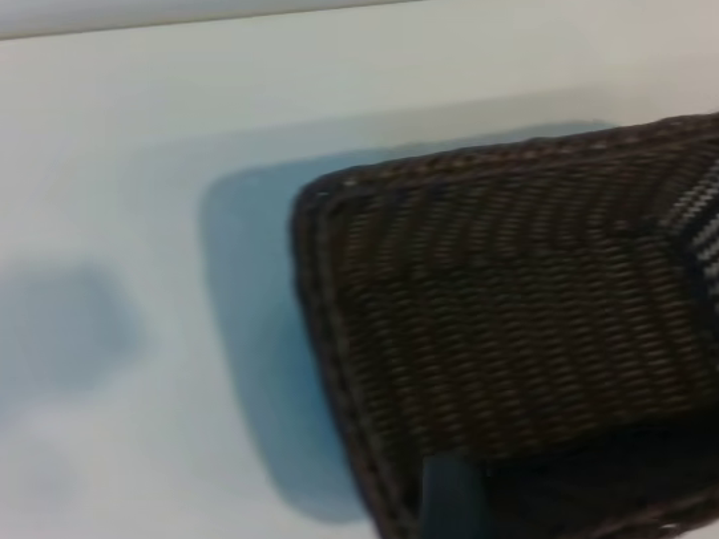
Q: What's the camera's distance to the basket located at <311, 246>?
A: 35.8 cm.
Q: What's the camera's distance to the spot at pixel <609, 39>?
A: 58.1 cm.
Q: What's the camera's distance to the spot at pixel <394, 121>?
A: 48.5 cm.
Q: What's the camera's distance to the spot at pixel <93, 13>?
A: 47.9 cm.
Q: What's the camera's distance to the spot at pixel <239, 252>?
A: 41.0 cm.
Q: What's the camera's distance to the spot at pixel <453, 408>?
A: 40.4 cm.
